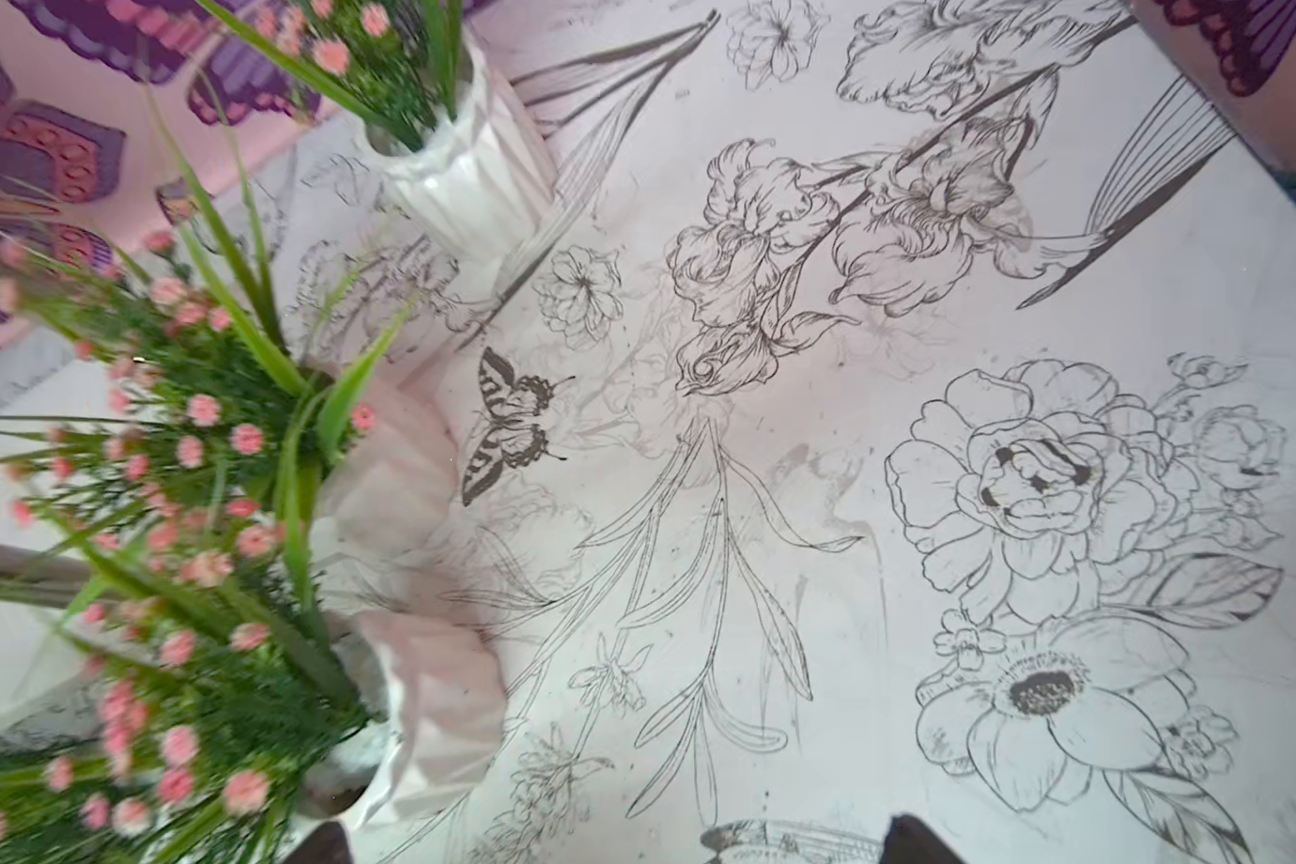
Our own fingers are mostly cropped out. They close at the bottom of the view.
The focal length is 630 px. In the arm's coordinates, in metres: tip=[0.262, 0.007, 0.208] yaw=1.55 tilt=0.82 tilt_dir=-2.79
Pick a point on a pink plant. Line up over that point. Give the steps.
Pink plant: at (245, 789)
Going straight down, the gripper lands at: (782, 755)
Error right in the picture: about -0.133 m
Error up in the picture: about -0.003 m
Picture right, in the arm's axes = (cos(yaw), sin(yaw)) = (cos(1.55), sin(1.55)) = (0.021, 1.000)
Picture up, in the arm's axes = (-sin(yaw), cos(yaw)) = (-1.000, 0.021)
Move = error right * picture right + error up * picture up = -0.133 * (0.021, 1.000) + (-0.003) * (-1.000, 0.021) = (0.000, -0.133) m
Target = tip + move = (0.262, 0.007) + (0.000, -0.133) = (0.262, -0.126) m
Length of the move = sqrt(0.000^2 + (-0.133)^2) = 0.133 m
Lined up before moving (within 0.02 m)? 0.133 >= 0.02, so no
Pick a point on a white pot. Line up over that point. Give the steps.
White pot: at (476, 187)
Going straight down, the gripper lands at: (782, 755)
Error right in the picture: about -0.141 m
Error up in the picture: about 0.273 m
Picture right, in the arm's axes = (cos(yaw), sin(yaw)) = (cos(1.55), sin(1.55)) = (0.021, 1.000)
Picture up, in the arm's axes = (-sin(yaw), cos(yaw)) = (-1.000, 0.021)
Move = error right * picture right + error up * picture up = -0.141 * (0.021, 1.000) + 0.273 * (-1.000, 0.021) = (-0.276, -0.135) m
Target = tip + move = (0.262, 0.007) + (-0.276, -0.135) = (-0.014, -0.128) m
Length of the move = sqrt((-0.276)^2 + (-0.135)^2) = 0.307 m
Lined up before moving (within 0.02 m)? 0.307 >= 0.02, so no
